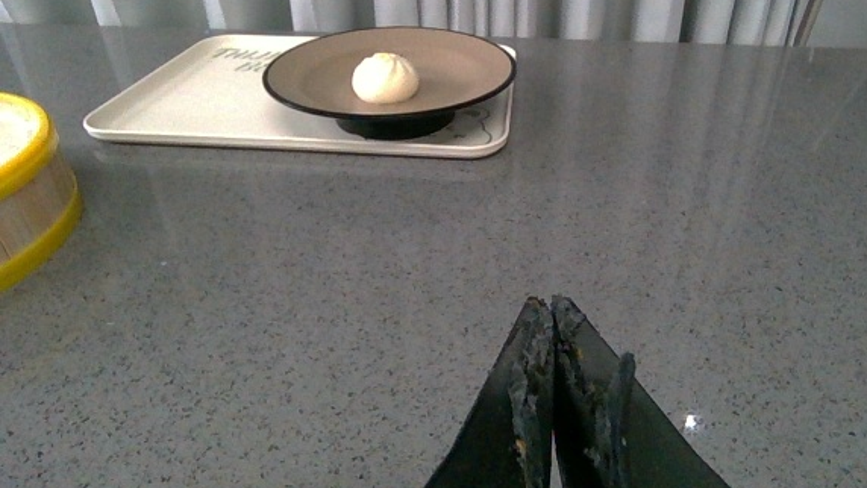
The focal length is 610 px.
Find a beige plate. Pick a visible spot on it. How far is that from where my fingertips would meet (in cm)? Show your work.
Where the fingertips would meet: at (533, 312), depth: about 10.0 cm
Beige plate: at (463, 70), depth: about 58.4 cm
Forward = object depth - fingertip depth = 58.4 - 10.0 = 48.4 cm
Right of the fingertips: about -3.0 cm
Down from the fingertips: about -12.6 cm
Total distance = sqrt(forward^2 + right^2 + down^2) = sqrt(48.4^2 + (-3.0)^2 + (-12.6)^2) = 50.1 cm
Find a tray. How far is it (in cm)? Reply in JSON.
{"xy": [203, 100], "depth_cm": 58.9}
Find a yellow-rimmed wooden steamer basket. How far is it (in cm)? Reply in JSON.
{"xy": [38, 184], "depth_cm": 37.0}
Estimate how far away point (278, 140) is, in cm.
49.2
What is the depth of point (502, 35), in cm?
78.3
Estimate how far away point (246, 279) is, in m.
0.362
